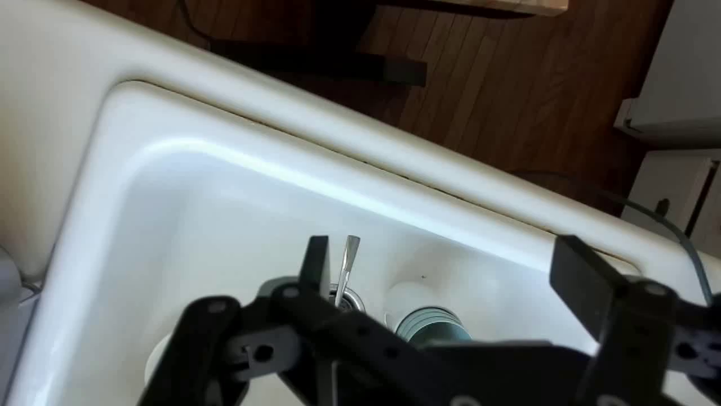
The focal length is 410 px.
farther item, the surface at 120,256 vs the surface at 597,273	surface at 120,256
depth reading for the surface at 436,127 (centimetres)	136.2
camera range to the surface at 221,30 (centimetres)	118.6
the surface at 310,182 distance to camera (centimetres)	40.2
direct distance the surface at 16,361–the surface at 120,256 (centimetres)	12.5
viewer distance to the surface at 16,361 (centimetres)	39.0
